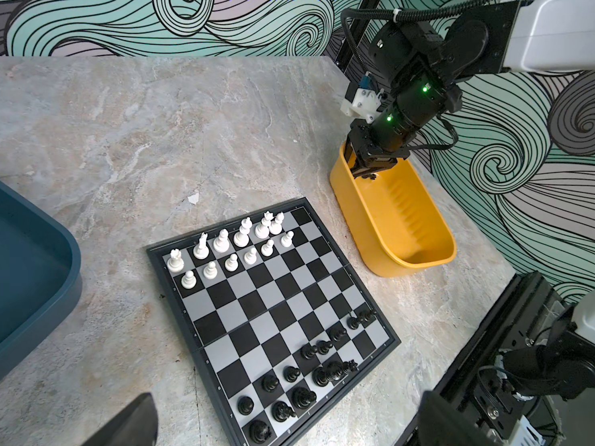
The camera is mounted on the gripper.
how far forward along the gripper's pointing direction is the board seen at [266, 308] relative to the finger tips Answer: 204 millimetres
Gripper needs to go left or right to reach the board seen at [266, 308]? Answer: left
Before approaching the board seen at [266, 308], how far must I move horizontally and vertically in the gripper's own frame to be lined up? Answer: left: 21 millimetres; down: 124 millimetres
